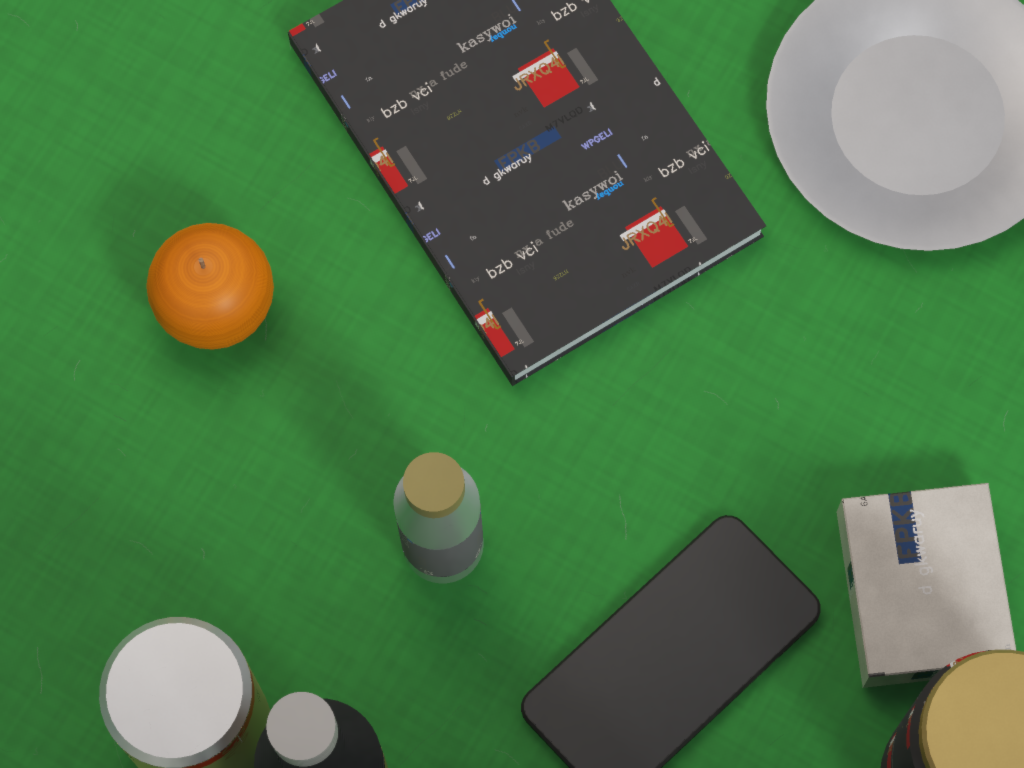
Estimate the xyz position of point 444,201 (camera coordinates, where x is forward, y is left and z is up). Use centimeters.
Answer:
(148.9, 3.7, 10.0)

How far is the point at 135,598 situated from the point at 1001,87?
1.814 ft

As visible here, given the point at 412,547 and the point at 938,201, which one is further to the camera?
the point at 938,201

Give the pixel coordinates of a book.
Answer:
(529, 160)

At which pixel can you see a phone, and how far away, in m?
[673,653], 1.422 m

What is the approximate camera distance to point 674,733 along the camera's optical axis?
55.47 inches

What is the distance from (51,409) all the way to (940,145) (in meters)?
0.51

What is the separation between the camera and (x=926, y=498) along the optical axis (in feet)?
4.67

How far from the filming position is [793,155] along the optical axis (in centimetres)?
149.7

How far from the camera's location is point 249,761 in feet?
4.52

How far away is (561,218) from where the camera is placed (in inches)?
58.46

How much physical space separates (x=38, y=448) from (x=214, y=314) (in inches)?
4.98

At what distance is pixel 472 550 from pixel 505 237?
18.3cm

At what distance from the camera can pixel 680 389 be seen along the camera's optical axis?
58.00 inches

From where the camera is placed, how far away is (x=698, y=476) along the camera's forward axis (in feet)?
4.79

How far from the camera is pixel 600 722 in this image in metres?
1.41

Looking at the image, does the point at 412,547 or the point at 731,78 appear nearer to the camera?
the point at 412,547

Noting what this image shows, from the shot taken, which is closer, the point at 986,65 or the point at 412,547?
the point at 412,547

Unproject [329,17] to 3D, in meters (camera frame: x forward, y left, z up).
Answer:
(1.522, 0.102, 0.205)
